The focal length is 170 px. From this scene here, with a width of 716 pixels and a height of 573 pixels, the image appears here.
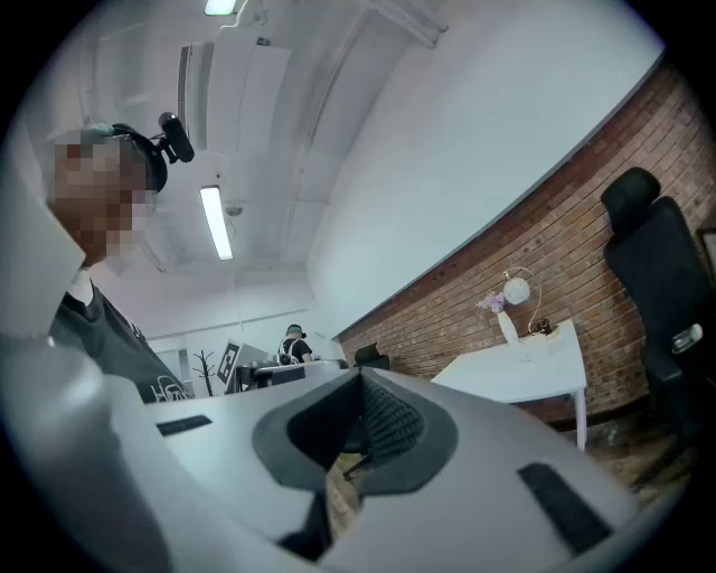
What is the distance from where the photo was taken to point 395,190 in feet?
4.197

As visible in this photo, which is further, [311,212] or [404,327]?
[311,212]

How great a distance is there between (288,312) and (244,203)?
2016mm

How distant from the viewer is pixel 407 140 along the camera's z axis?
106.5 centimetres

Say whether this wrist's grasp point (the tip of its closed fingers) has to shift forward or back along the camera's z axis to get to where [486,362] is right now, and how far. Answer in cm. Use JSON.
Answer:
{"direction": "forward", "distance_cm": 68.7}

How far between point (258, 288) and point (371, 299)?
2.484m

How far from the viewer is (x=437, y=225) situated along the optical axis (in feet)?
3.396

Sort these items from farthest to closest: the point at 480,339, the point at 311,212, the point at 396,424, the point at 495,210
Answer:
the point at 311,212 > the point at 480,339 > the point at 495,210 > the point at 396,424

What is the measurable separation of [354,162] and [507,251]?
5.738ft

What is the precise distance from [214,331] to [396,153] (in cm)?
358.9

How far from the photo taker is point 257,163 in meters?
1.498

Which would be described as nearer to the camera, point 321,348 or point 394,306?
point 394,306

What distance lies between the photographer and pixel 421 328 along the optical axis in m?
1.461

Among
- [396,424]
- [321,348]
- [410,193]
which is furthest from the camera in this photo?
[321,348]

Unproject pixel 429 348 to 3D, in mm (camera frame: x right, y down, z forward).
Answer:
(615, 558, 1400)

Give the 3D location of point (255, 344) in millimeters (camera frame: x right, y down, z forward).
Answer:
(-1806, 1003, 2572)

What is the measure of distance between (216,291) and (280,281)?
1268 millimetres

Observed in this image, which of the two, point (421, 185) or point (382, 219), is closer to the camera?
point (421, 185)

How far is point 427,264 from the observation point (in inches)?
45.37

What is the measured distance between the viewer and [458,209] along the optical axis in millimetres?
898

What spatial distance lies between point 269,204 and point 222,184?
67.0 centimetres

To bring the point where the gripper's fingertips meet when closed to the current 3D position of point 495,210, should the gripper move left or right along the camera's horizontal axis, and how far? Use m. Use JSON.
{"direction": "right", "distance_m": 0.731}

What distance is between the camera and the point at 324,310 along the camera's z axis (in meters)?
2.994

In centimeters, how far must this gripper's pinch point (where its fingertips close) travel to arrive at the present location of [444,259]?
114.7

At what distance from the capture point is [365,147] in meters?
1.475

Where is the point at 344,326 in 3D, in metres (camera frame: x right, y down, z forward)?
(-0.237, 0.589, 2.436)

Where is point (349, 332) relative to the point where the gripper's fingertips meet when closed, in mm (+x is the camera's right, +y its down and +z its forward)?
(-163, 701, 2554)
